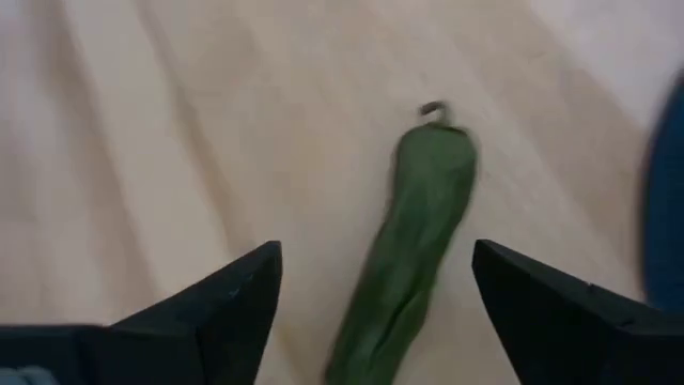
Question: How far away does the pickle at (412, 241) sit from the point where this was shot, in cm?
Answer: 12.8 cm

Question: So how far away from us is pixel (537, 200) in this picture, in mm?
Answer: 156 mm

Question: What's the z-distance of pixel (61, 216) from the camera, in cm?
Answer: 17.7 cm

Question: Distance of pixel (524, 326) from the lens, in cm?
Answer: 8.1 cm

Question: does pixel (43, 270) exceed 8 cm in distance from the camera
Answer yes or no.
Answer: Yes

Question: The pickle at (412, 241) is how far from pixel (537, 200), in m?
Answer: 0.070 m

